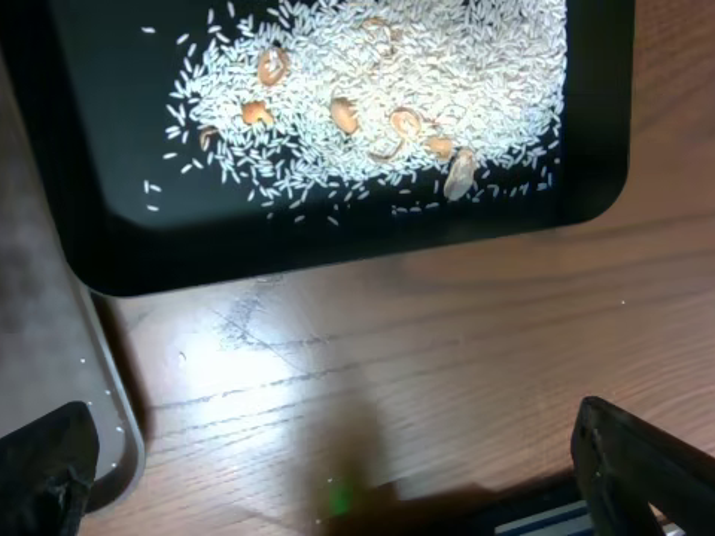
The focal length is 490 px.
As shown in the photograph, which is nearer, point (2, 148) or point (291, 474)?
point (2, 148)

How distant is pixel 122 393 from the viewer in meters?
0.269

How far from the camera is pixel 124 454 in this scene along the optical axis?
287 millimetres

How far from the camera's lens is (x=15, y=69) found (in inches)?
7.61

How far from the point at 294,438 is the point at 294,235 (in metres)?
0.134

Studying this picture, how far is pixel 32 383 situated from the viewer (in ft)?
0.866

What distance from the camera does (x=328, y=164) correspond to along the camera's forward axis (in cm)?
25.7

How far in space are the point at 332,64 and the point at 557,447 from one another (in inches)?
11.44

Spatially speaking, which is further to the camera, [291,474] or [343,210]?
[291,474]

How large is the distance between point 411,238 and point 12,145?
20.9cm

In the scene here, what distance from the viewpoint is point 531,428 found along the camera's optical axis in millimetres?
335

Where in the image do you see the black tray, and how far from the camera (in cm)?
(121, 224), 24.9 cm

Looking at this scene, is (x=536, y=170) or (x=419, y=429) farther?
(x=419, y=429)

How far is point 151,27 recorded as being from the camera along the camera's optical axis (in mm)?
225

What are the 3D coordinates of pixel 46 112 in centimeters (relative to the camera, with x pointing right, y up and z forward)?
(-14.3, 7.2, 21.2)

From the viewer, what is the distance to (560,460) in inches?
13.70

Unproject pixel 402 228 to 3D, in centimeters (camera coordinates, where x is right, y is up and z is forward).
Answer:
(2.5, 2.2, 27.2)

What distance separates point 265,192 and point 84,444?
18.4cm
